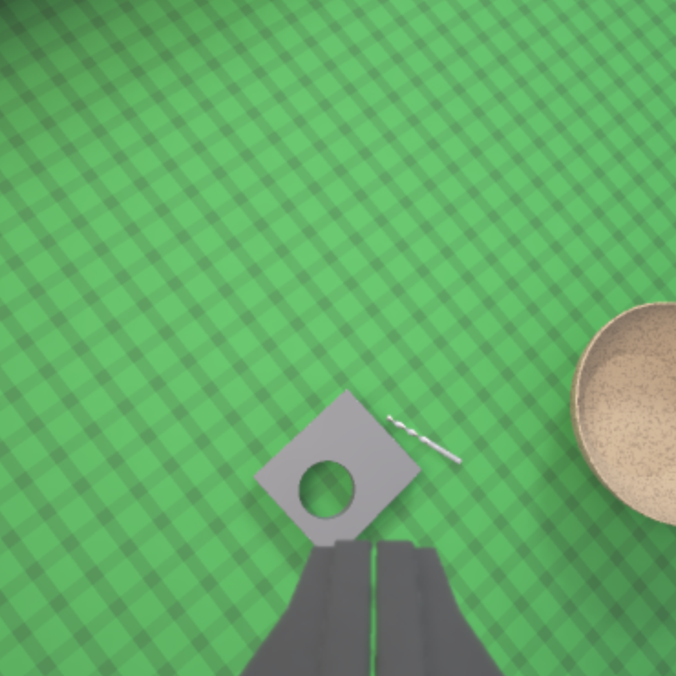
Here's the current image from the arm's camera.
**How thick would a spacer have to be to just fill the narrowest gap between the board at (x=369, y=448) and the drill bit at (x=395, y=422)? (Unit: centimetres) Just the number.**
0.7

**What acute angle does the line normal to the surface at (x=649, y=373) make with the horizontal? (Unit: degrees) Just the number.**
90

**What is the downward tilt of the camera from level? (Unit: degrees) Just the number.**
78

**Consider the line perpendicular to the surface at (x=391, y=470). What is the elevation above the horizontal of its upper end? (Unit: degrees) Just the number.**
90

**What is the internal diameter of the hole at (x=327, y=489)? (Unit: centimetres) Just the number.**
3.9

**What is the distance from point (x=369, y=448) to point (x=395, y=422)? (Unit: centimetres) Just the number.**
3.1

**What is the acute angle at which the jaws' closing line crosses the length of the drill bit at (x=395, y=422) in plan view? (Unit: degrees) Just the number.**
30

